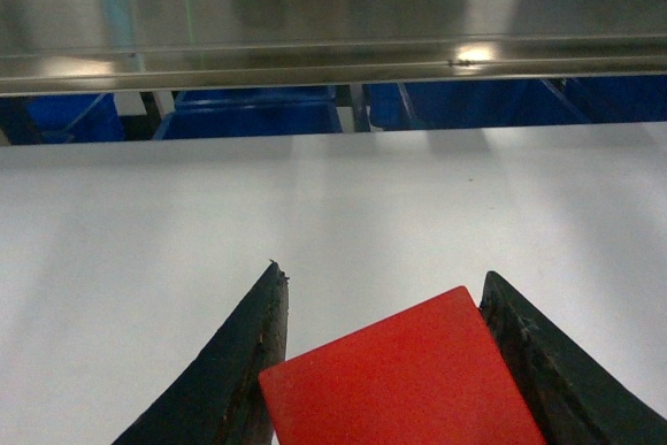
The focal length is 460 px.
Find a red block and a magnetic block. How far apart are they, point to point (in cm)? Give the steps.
Red block: at (422, 376), depth ~ 6.9 cm
Magnetic block: at (579, 404), depth ~ 6.3 cm
Gap in the image plane ~ 2.1 cm
Depth gap = 6.9 - 6.3 = 0.6 cm
Straight-line distance = sqrt(gap in the image plane**2 + depth gap**2) = sqrt(2.1**2 + 0.6**2) = 2.2 cm
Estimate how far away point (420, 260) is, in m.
0.346
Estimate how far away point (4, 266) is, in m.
0.344
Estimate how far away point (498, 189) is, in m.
0.398
